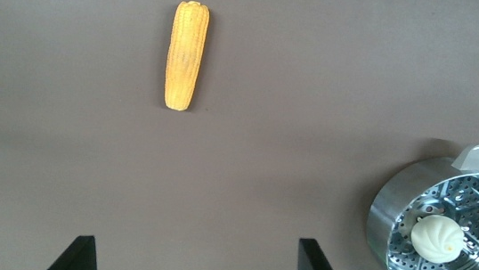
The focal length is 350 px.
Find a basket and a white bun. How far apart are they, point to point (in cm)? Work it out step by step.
Basket: pixel (399, 257), depth: about 59.2 cm
White bun: pixel (440, 237), depth: about 54.2 cm
Offset across the image: about 6.6 cm
Depth offset = 59.2 - 54.2 = 5.0 cm
Total distance = sqrt(offset across the image^2 + depth offset^2) = sqrt(6.6^2 + 5.0^2) = 8.3 cm
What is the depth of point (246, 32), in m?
0.517
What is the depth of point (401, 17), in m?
0.512
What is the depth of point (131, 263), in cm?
60.9
